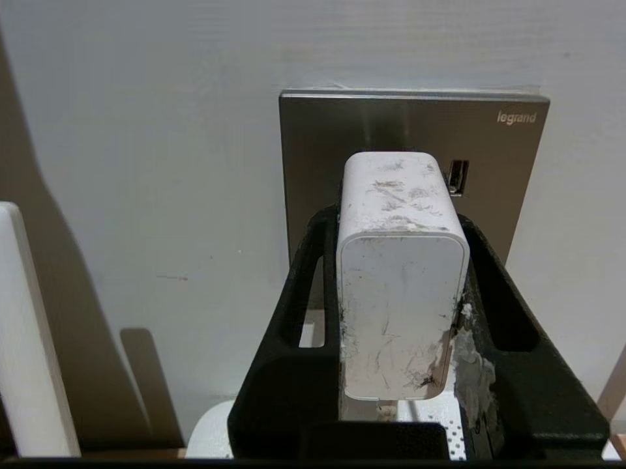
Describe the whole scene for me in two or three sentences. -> A black gripper reaches toward a pale wall with a scuffed white block between its fingers. Behind it is a dark metallic wall plate with a USB-style port showing. A white upright object stands at the left edge and casts shadows on the wall.
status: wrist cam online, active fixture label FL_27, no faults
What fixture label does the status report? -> The status reports fixture label FL_27.
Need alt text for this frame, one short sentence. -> A scuffed white block held between black gripper fingers in front of a metallic wall plate.
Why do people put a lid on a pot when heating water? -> A lid traps heat and steam, so the water boils faster.
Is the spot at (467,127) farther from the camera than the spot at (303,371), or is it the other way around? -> The spot at (467,127) is the more distant one.
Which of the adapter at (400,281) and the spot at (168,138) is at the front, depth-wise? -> The adapter at (400,281) is closest.
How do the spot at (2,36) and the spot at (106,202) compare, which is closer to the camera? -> That's the spot at (2,36).
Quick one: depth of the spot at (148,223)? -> The spot at (148,223) sits about 16.9 cm away.
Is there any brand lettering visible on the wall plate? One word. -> Yes
